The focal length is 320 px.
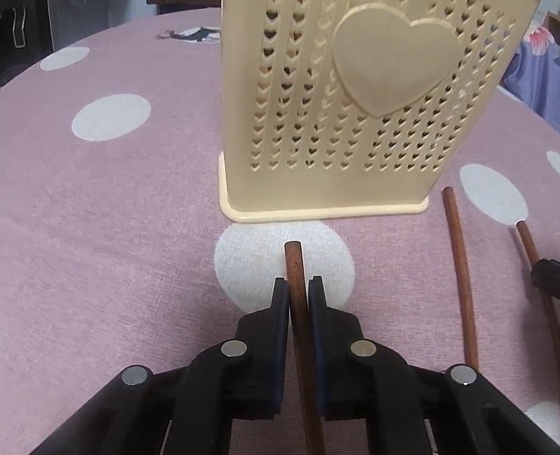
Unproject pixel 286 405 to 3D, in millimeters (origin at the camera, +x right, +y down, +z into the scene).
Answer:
(2, 74, 118)

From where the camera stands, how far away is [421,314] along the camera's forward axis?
0.491 ft

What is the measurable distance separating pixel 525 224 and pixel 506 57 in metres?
0.136

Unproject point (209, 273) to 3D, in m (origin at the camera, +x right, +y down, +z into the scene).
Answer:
(-0.034, 0.022, 0.153)

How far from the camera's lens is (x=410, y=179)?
0.557 ft

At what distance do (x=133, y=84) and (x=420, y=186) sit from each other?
0.854ft

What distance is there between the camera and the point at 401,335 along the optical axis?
0.142 meters

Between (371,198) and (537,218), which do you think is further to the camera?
(537,218)

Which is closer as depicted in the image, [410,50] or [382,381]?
[382,381]

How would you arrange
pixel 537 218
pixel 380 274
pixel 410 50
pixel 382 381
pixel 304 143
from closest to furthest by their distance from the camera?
pixel 382 381 < pixel 410 50 < pixel 304 143 < pixel 380 274 < pixel 537 218

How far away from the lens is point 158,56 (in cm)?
29.9

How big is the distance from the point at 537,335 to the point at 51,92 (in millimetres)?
450

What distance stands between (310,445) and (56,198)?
193 mm

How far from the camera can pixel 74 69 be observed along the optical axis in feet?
0.902

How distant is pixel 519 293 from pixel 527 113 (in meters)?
0.361

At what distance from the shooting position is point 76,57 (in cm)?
29.5

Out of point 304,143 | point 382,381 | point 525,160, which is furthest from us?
point 525,160

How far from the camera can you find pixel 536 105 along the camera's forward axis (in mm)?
547

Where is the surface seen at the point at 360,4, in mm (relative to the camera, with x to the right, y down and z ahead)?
(27, -75, 88)

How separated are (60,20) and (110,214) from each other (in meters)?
0.691

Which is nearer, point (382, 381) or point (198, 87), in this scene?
point (382, 381)

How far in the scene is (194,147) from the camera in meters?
0.209

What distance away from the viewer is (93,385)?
0.110 meters
